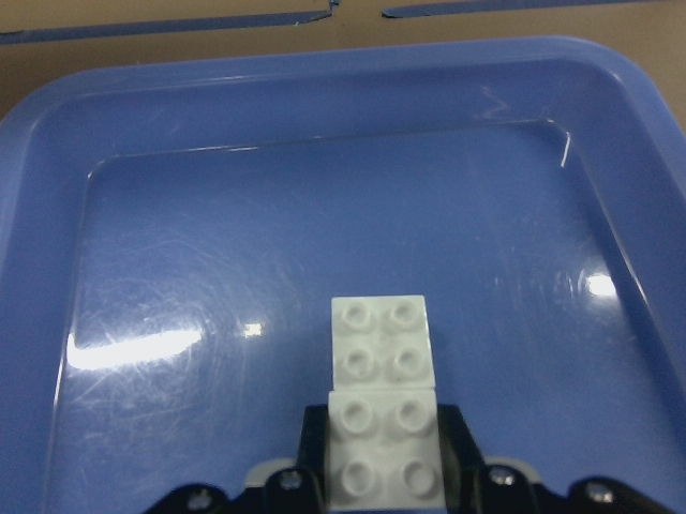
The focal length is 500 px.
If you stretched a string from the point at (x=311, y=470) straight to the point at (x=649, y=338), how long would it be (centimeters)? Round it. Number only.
14

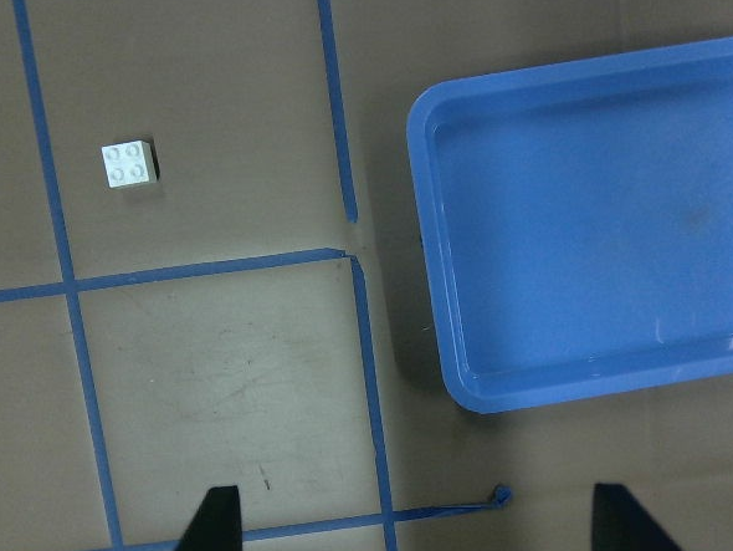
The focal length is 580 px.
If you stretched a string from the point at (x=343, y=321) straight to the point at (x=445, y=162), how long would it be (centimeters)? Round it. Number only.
16

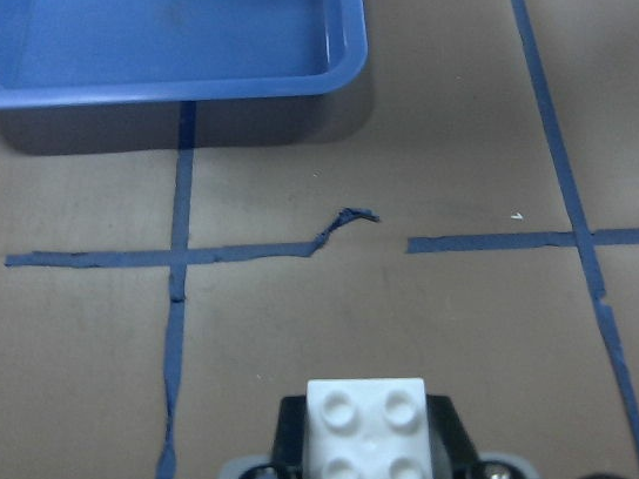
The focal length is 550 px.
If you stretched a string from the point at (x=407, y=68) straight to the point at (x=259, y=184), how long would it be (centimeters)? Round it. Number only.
14

